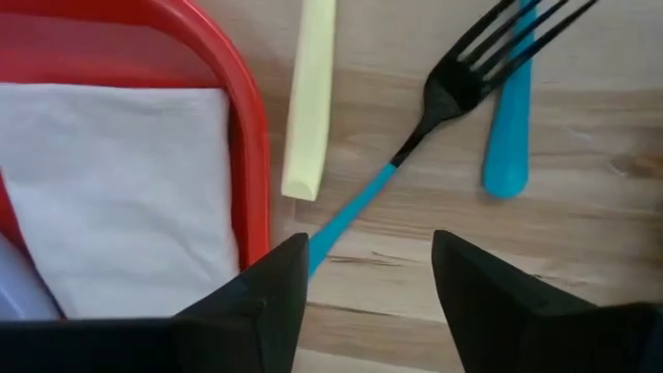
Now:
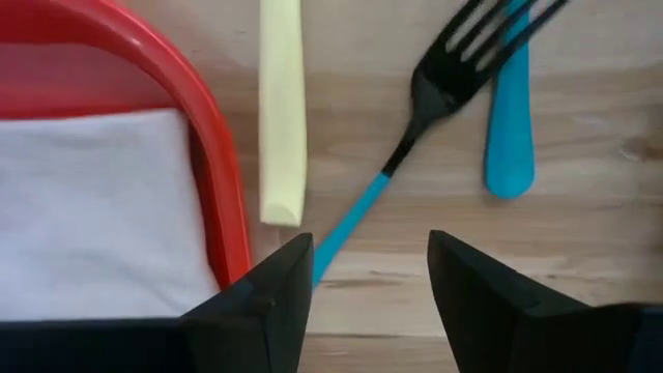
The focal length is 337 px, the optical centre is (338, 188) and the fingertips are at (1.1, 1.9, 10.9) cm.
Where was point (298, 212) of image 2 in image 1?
[315, 190]
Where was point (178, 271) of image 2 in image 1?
[203, 229]
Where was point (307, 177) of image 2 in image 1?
[325, 160]
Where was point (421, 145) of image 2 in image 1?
[428, 142]
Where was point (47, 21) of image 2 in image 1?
[125, 7]
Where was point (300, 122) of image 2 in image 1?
[325, 110]
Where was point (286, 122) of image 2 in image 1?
[312, 109]
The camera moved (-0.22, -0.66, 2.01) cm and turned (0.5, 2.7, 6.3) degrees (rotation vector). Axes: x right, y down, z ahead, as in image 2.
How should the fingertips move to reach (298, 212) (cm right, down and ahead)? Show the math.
Same point in image 1: (315, 190)
Lens distortion: small
Without the rotation = (315, 190) rotated by (-0.5, -2.7, -6.3) degrees = (300, 196)
Disparity in y = 196 - 212 = -16 px
Pixels from centre = 196 - 188 = 8 px
Depth = (focal length · move down - pixels from centre · move ahead) / disparity = (337 · (-0.66) - 8 · 2.01) / (-16) = (-222.42 - 16.08) / (-16) = -238.5 / (-16) = 14.9 cm
Right of the camera = (x - centre x) · depth / focal length = (298 - 338) · 14.9 / 337 = -1.8 cm
Down from the camera = (y - centre y) · depth / focal length = (212 - 188) · 14.9 / 337 = 1.1 cm
From the fingertips = (right, down, depth) - fingertips = (-1.8, 1.1, 14.9) - (1.1, 1.9, 10.9) = (-2.9, -0.8, 4.0) cm
Would the fingertips close on that exact spot? no
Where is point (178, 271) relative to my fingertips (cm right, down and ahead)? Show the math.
Same point in image 1: (203, 229)
Lens distortion: small
Without the rotation = (203, 229) rotated by (-0.5, -2.7, -6.3) degrees = (190, 249)
Disparity in y = 249 - 271 = -22 px
Pixels from centre = 249 - 188 = 61 px
Depth = (focal length · move down - pixels from centre · move ahead) / disparity = (337 · (-0.66) - 61 · 2.01) / (-22) = (-222.42 - 122.61) / (-22) = -345.03 / (-22) = 15.7 cm
Right of the camera = (x - centre x) · depth / focal length = (178 - 338) · 15.7 / 337 = -7.5 cm
Down from the camera = (y - centre y) · depth / focal length = (271 - 188) · 15.7 / 337 = 3.9 cm
From the fingertips = (right, down, depth) - fingertips = (-7.5, 3.9, 15.7) - (1.1, 1.9, 10.9) = (-8.6, 2.0, 4.8) cm
Would the fingertips close on that exact spot? no
